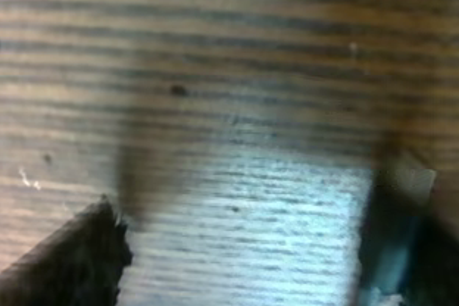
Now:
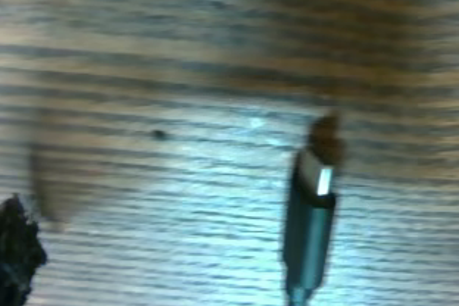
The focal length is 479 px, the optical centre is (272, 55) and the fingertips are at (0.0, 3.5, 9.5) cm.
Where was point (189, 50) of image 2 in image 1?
out of view
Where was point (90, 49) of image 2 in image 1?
[105, 0]
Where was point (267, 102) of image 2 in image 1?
[290, 53]
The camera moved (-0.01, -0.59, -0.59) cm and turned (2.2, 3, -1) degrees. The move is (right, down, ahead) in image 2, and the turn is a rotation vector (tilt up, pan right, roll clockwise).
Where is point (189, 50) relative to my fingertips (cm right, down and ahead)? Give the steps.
Match in image 1: out of view, so can't triangulate
Depth by eye ≈ 8.9 cm
Right of the camera = (x − centre x) × depth ÷ focal length = (189 − 272) × 8.9 ÷ 479 = -1.5 cm
Down from the camera = (y − centre y) × depth ÷ focal length = (50 − 55) × 8.9 ÷ 479 = -0.1 cm
Offset = (right, down, depth) − fingertips = (-1.5, -0.1, 8.9) − (0.0, 3.5, 9.5) = (-1.5, -3.6, -0.6) cm
If I closed now, would that point be between the fingertips? no
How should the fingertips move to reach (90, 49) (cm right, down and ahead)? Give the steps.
Match in image 1: (105, 0)
Lens distortion: small
Without the rotation = (105, 0) rotated by (-2.2, -3, 1) degrees = (78, 14)
Parallax in y = 14 − 49 = -35 px
Pixels from centre = 14 − 55 = -41 px
Depth = (focal length × move down − pixels from centre × move ahead) ÷ parallax = (479 × (-0.59) − (-41) × (-0.59)) ÷ (-35) = (-282.61 − 24.19) ÷ (-35) = -306.8 ÷ (-35) = 8.8 cm
Right of the camera = (x − centre x) × depth ÷ focal length = (90 − 272) × 8.8 ÷ 479 = -3.3 cm
Down from the camera = (y − centre y) × depth ÷ focal length = (49 − 55) × 8.8 ÷ 479 = -0.1 cm
Offset = (right, down, depth) − fingertips = (-3.3, -0.1, 8.8) − (0.0, 3.5, 9.5) = (-3.3, -3.6, -0.7) cm
If I closed now, would that point be between the fingertips? no
